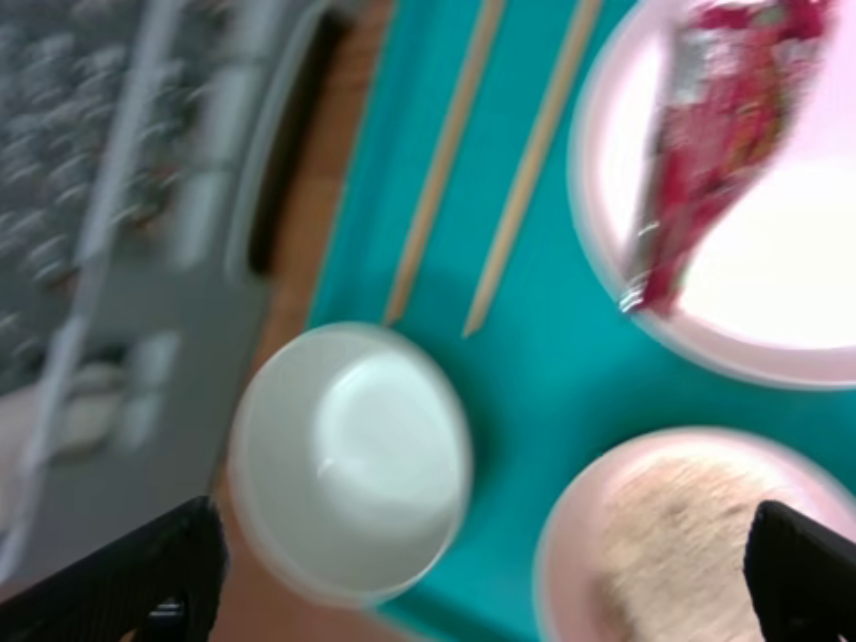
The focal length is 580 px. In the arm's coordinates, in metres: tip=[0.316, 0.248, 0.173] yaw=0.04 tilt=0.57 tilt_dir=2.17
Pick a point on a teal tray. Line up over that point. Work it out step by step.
Teal tray: at (569, 384)
Where the gripper would land: (611, 412)
Gap right in the picture ≈ -0.019 m
Gap up in the picture ≈ 0.012 m
Picture right, in the arm's axes = (cos(yaw), sin(yaw)) = (cos(0.04), sin(0.04)) = (0.999, 0.040)
Picture up, in the arm's axes = (-sin(yaw), cos(yaw)) = (-0.040, 0.999)
Move = gap right × picture right + gap up × picture up = -0.019 × (0.999, 0.040) + 0.012 × (-0.040, 0.999) = (-0.019, 0.011) m
New position = tip + move = (0.316, 0.248) + (-0.019, 0.011) = (0.297, 0.259) m
Length of the move = √((-0.019)² + 0.011²) = 0.022 m
Lined up before the move (within 0.02 m)? 0.022 ≥ 0.02, so no
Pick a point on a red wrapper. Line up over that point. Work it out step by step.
Red wrapper: at (744, 52)
Where the gripper would land: (611, 412)
Gap right in the picture ≈ 0.056 m
Gap up in the picture ≈ 0.148 m
Picture right, in the arm's axes = (cos(yaw), sin(yaw)) = (cos(0.04), sin(0.04)) = (0.999, 0.040)
Picture up, in the arm's axes = (-sin(yaw), cos(yaw)) = (-0.040, 0.999)
Move = gap right × picture right + gap up × picture up = 0.056 × (0.999, 0.040) + 0.148 × (-0.040, 0.999) = (0.050, 0.150) m
New position = tip + move = (0.316, 0.248) + (0.050, 0.150) = (0.366, 0.398) m
Length of the move = √(0.050² + 0.150²) = 0.158 m
Lined up before the move (within 0.02 m)? 0.158 ≥ 0.02, so no
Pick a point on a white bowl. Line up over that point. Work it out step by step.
White bowl: at (352, 455)
Where the gripper would land: (611, 412)
Gap right in the picture ≈ -0.132 m
Gap up in the picture ≈ -0.029 m
Picture right, in the arm's axes = (cos(yaw), sin(yaw)) = (cos(0.04), sin(0.04)) = (0.999, 0.040)
Picture up, in the arm's axes = (-sin(yaw), cos(yaw)) = (-0.040, 0.999)
Move = gap right × picture right + gap up × picture up = -0.132 × (0.999, 0.040) + (-0.029) × (-0.040, 0.999) = (-0.131, -0.034) m
New position = tip + move = (0.316, 0.248) + (-0.131, -0.034) = (0.185, 0.214) m
Length of the move = √((-0.131)² + (-0.034)²) = 0.135 m
Lined up before the move (within 0.02 m)? 0.135 ≥ 0.02, so no
